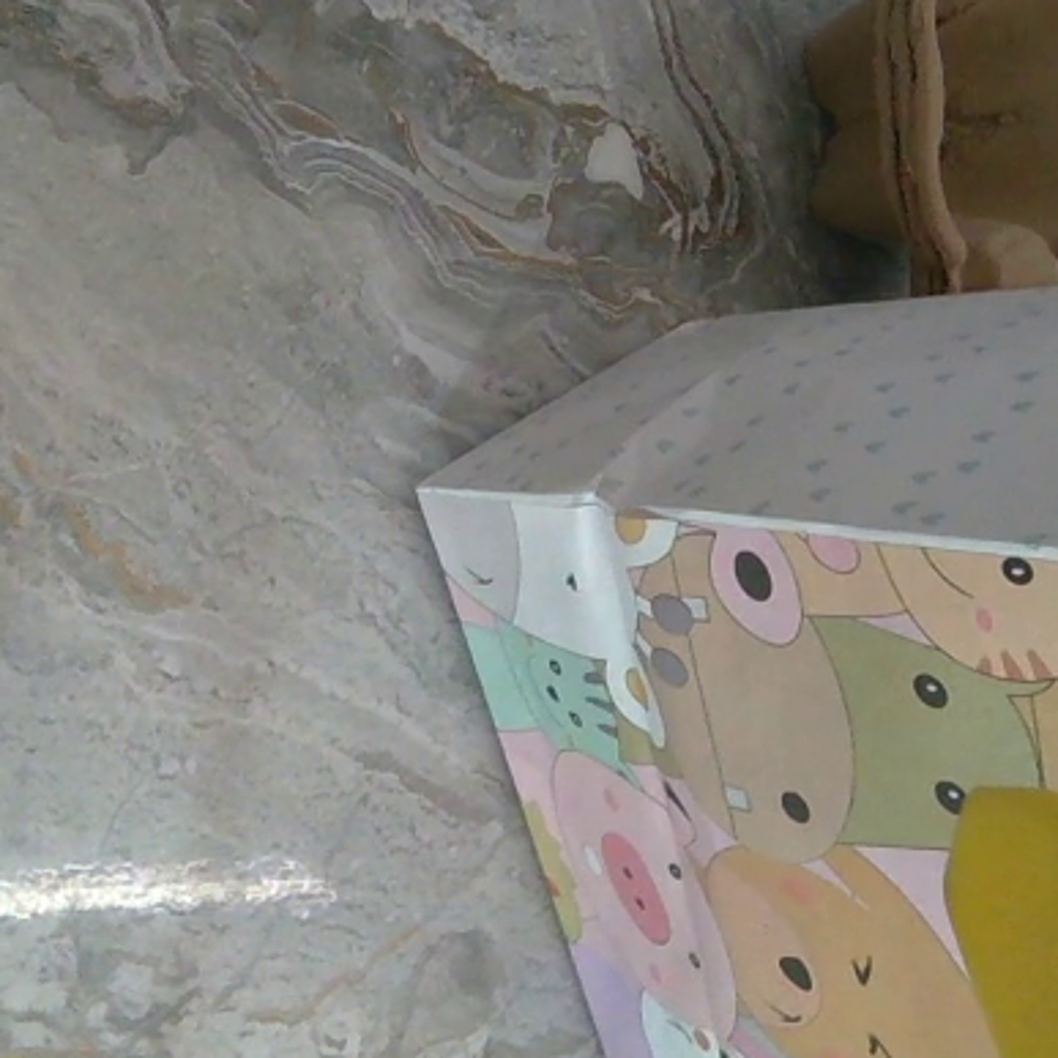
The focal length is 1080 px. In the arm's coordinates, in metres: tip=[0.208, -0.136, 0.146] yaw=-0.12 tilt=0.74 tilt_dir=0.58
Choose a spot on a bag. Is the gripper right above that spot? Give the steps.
Bag: at (878, 690)
Where the gripper would land: (12, 630)
Gap right in the image ≈ 0.099 m
Gap up in the image ≈ -0.002 m
Image right, in the arm's axes = (cos(yaw), sin(yaw)) = (cos(-0.12), sin(-0.12)) = (0.993, -0.120)
Image up, in the arm's axes = (-sin(yaw), cos(yaw)) = (0.120, 0.993)
Move = gap right · image right + gap up · image up = 0.099 · (0.993, -0.120) + (-0.002) · (0.120, 0.993) = (0.098, -0.014) m
Target = tip + move = (0.208, -0.136) + (0.098, -0.014) = (0.306, -0.150) m
Distance to move = √(0.098² + (-0.014)²) = 0.099 m
Lined up (within 0.02 m)? 0.099 ≥ 0.02, so no
